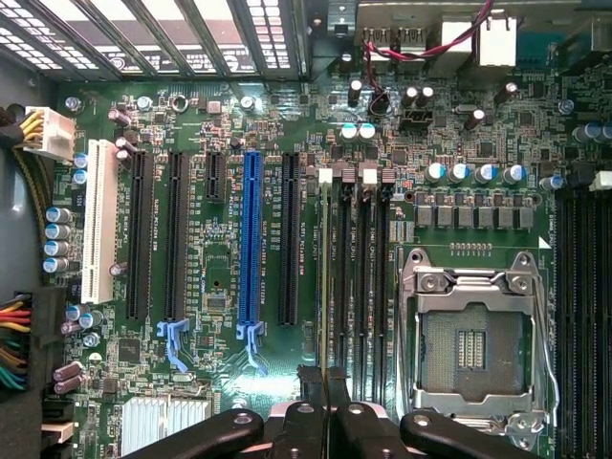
How far away from the viewer does the CPU socket seen at [474, 344] sit?
=> It's roughly 0.196 meters from the lens.
How far away from the viewer does pixel [142, 136] sit?
=> It's roughly 0.212 meters from the lens.
How far away from the viewer does pixel [327, 224] sit?
=> It's roughly 0.205 meters from the lens.
How far away from the viewer does pixel [489, 295] sit?
=> It's roughly 0.192 meters from the lens.
How far away from the viewer does pixel [285, 199] sit?
=> It's roughly 0.203 meters from the lens.
How far away from the viewer does pixel [301, 31] sit?
=> It's roughly 0.164 meters from the lens.
